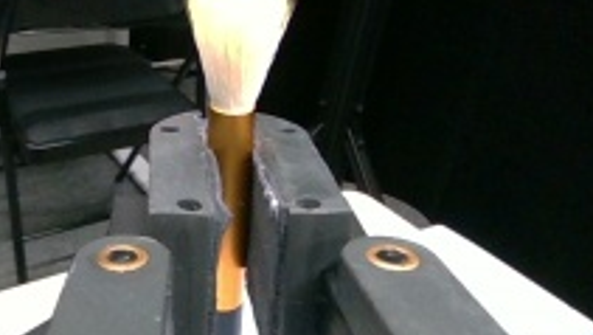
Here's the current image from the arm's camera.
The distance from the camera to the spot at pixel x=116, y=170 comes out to 65.7 inches.
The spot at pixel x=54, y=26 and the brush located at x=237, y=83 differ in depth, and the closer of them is the brush located at x=237, y=83.
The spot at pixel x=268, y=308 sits 3.5 inches from the camera.
